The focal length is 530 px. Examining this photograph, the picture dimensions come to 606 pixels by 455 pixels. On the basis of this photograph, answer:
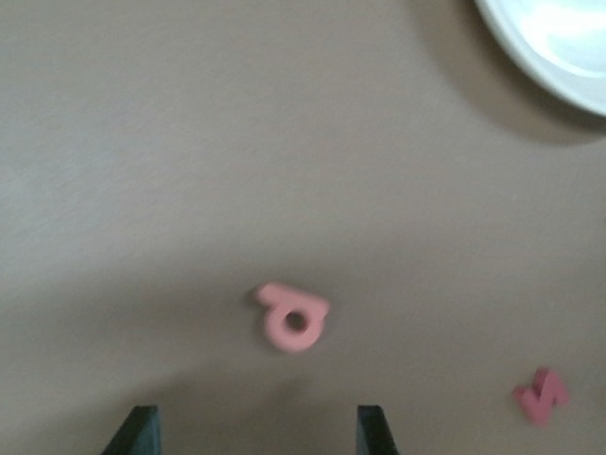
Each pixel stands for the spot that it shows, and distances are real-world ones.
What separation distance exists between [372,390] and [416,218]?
86 mm

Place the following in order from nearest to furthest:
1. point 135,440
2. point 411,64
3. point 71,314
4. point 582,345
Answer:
point 135,440, point 71,314, point 411,64, point 582,345

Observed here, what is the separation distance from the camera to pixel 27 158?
0.210 meters

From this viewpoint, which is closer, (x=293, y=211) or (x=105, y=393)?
(x=105, y=393)

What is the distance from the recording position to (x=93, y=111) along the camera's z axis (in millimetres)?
218

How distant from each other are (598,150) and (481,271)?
4.05 inches

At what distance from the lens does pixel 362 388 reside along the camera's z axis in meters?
0.252

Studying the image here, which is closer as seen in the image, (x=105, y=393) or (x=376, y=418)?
(x=376, y=418)

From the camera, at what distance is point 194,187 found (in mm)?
230

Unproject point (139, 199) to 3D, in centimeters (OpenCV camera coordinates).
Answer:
(-7.0, -1.2, 22.3)

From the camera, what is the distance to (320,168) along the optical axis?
249mm

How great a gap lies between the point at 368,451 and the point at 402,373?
134 millimetres

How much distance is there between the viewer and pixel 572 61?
282mm

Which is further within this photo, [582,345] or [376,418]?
[582,345]

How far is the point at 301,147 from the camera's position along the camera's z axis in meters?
0.246

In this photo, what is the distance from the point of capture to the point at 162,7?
0.748 ft

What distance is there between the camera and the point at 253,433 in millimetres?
236

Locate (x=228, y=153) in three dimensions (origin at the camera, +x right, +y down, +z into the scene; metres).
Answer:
(-0.034, -0.033, 0.235)

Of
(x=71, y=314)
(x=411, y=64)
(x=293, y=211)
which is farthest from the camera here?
(x=411, y=64)

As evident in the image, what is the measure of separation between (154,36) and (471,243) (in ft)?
0.597

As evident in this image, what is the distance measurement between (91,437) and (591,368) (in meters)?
0.260

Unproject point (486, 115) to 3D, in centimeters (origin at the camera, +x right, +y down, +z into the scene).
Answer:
(9.6, -5.9, 27.7)

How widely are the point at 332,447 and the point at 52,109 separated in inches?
7.65
